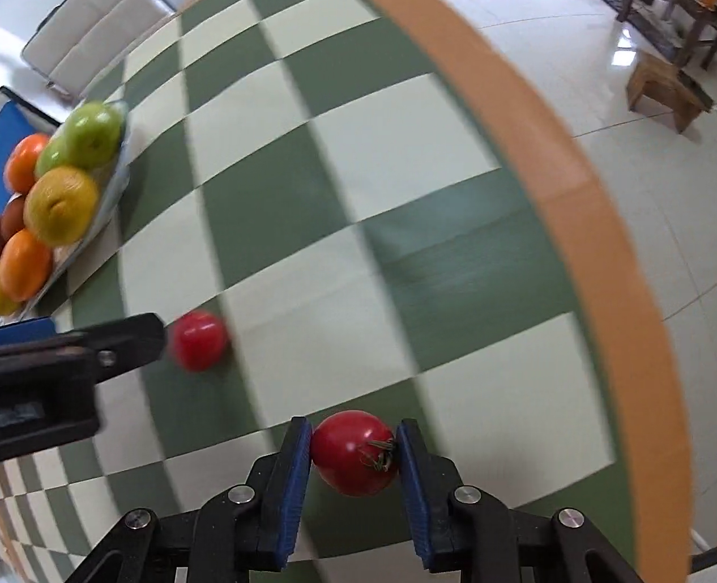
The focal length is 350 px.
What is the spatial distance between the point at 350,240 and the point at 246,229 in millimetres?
60

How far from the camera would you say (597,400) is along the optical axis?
12.4 cm

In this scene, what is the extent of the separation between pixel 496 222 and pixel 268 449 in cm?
15.4

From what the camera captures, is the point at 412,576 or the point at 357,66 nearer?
the point at 412,576

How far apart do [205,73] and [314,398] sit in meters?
0.263

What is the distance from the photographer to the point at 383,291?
0.516 ft

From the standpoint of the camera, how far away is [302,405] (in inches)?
6.17

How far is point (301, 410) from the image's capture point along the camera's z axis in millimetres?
156

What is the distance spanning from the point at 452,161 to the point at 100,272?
0.251 meters

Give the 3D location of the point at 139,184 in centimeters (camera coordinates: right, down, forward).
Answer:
(-16.3, -8.7, 21.8)

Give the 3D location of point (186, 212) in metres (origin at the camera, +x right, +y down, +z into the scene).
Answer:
(-0.107, -0.052, 0.197)

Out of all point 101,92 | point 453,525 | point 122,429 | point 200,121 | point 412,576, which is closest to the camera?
point 453,525

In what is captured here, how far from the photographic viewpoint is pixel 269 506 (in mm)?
69

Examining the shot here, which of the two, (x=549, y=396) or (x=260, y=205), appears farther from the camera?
(x=260, y=205)

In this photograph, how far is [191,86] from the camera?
0.227 m

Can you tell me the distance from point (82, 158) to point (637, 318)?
0.357m

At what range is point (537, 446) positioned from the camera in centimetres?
12.7

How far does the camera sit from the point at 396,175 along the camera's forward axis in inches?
6.55

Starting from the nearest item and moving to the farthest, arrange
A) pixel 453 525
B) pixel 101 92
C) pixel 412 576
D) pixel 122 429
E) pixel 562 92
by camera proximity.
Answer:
pixel 453 525 → pixel 412 576 → pixel 562 92 → pixel 122 429 → pixel 101 92

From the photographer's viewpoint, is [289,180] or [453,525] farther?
[289,180]

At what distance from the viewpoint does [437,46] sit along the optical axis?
17.5 cm

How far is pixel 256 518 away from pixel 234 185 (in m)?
0.177

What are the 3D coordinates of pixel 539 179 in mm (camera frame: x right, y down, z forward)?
(87, -57, 148)
